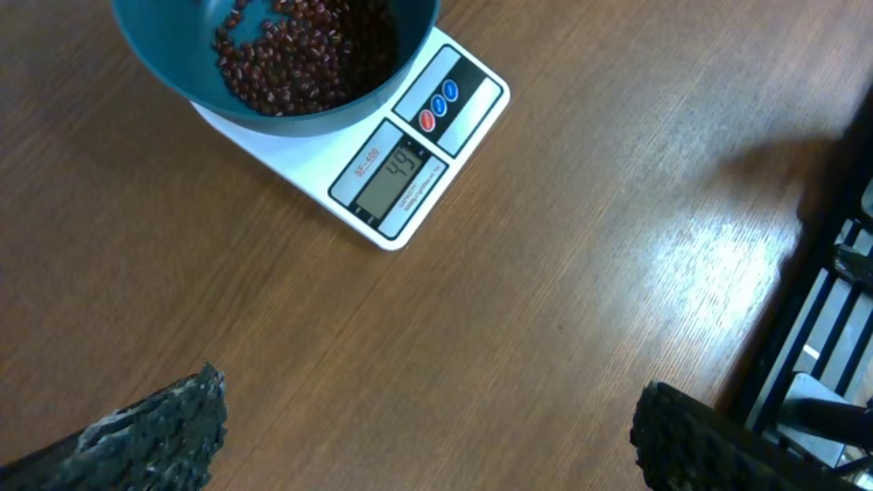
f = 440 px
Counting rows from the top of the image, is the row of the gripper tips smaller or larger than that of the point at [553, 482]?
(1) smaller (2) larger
1

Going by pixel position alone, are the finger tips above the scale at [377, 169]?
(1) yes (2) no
2

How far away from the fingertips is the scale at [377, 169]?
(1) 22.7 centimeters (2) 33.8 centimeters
1

